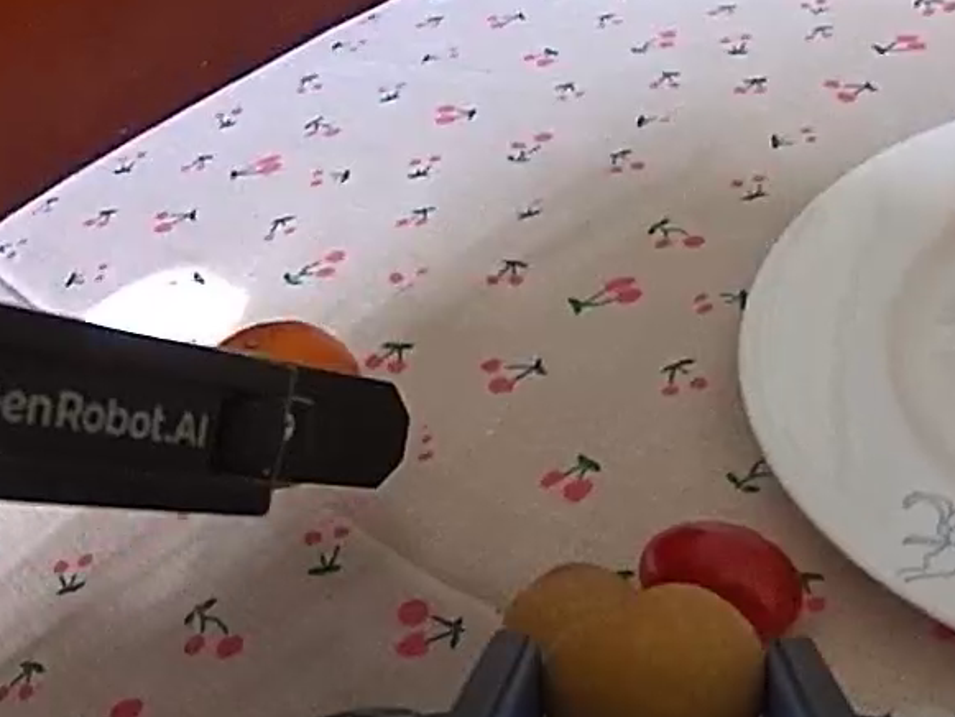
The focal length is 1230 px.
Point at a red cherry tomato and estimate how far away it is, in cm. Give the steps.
Position in the image: (686, 550)
Endpoints: (653, 539), (802, 604)
Apparent span = √((802 − 653)² + (604 − 539)²) = 163 px
True span ≈ 2.9 cm
Distance from the camera = focal length × true span ÷ apparent span = 1230 × 2.9 ÷ 163 = 21.9 cm
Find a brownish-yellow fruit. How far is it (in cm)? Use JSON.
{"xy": [659, 676], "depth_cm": 12.9}
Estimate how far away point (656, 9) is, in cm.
44.8
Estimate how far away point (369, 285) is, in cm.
32.3
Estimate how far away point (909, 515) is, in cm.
21.3
